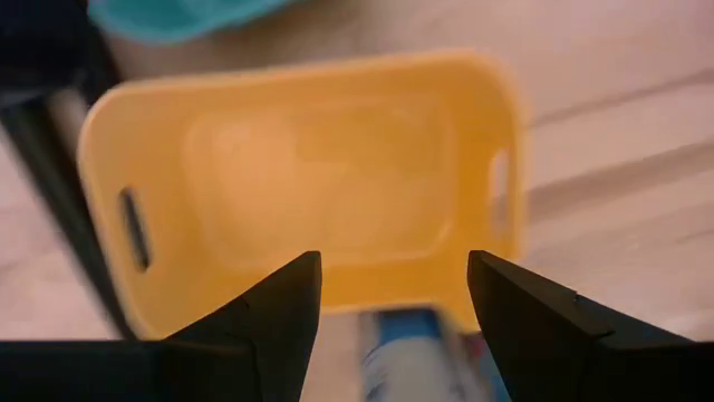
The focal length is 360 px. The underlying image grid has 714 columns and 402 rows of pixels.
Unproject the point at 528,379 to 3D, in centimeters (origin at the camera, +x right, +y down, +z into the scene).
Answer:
(3.5, 3.6, 7.5)

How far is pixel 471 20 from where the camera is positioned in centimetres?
22.0

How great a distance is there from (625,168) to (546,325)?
23.8 cm

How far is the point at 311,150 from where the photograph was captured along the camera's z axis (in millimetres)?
245

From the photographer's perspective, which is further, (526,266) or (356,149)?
(526,266)

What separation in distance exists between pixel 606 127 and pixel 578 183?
0.132 feet

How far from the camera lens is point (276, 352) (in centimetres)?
6.9

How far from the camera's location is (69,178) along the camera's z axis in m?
0.23

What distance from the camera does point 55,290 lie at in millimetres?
274

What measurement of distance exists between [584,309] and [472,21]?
204 millimetres

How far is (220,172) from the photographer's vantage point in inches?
9.83

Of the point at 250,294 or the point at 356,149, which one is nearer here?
the point at 250,294

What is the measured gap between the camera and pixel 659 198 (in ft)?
0.83

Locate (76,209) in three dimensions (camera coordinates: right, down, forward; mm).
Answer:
(-188, 3, 237)

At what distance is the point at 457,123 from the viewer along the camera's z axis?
23.3cm

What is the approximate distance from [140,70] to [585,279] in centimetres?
34.7

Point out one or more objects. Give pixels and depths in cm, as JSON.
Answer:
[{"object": "empty yellow plastic tray", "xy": [314, 180], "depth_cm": 25.1}, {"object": "blue-marked silver soda can", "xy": [415, 352], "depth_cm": 20.4}]

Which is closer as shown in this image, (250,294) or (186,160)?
(250,294)
